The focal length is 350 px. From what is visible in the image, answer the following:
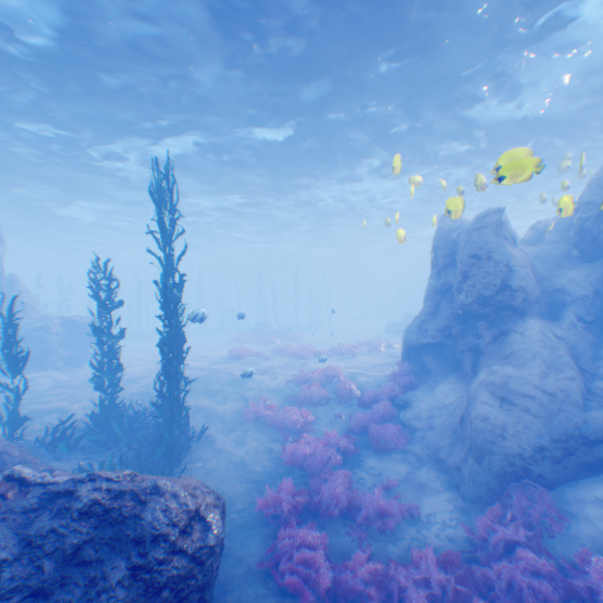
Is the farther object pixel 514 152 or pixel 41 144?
pixel 41 144

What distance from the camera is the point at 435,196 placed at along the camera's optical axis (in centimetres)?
3111

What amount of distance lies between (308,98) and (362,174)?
10472 millimetres

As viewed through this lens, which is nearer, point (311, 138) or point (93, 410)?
point (93, 410)

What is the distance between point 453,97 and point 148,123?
14.8 m

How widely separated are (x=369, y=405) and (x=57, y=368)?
18356 millimetres

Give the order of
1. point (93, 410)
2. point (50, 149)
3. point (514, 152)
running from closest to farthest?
point (514, 152) → point (93, 410) → point (50, 149)

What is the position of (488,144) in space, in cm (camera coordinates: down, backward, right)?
(-954, -2068, 1137)

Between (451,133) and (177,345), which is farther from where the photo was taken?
(451,133)

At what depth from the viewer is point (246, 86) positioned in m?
15.0

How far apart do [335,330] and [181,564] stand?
37.6m

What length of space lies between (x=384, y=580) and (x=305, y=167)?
22.5 meters

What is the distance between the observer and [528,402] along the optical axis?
874 centimetres

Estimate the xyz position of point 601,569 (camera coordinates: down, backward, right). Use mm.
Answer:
(4872, -6078, 5457)

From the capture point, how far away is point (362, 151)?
70.7 ft

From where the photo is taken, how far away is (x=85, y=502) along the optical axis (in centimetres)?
506

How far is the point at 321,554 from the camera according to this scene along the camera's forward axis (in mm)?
6898

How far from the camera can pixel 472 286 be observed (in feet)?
35.8

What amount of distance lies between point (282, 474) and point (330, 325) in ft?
132

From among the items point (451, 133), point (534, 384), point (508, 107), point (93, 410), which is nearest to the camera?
point (534, 384)

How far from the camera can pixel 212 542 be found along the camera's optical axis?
5348 millimetres

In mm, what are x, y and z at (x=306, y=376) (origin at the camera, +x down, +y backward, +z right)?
(3538, -16508, 277)

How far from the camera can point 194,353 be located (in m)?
26.0
